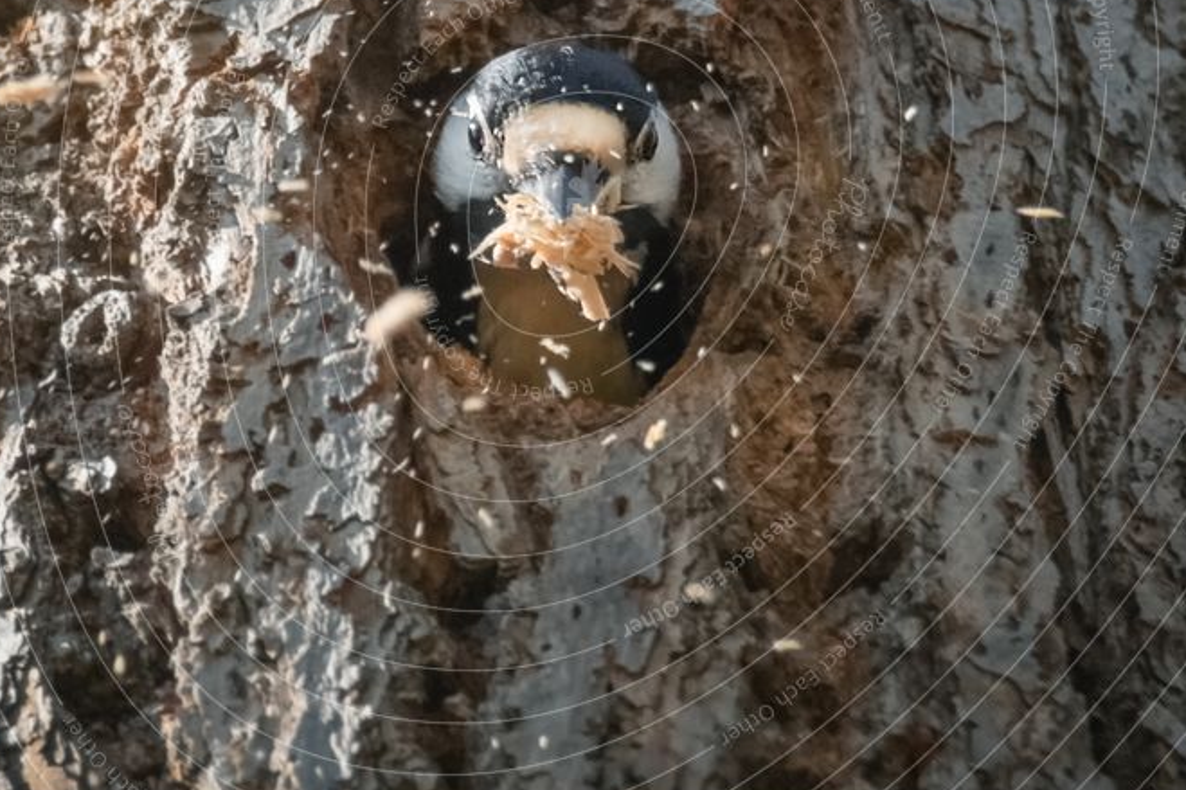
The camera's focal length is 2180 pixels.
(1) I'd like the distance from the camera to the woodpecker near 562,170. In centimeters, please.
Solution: 29.1 cm
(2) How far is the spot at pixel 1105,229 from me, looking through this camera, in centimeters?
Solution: 27.6 cm
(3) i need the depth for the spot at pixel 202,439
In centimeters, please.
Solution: 27.3 cm
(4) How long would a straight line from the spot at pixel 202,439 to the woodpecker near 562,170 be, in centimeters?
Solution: 5.9 cm
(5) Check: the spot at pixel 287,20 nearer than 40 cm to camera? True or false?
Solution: True
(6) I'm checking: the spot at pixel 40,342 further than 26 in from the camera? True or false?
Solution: False
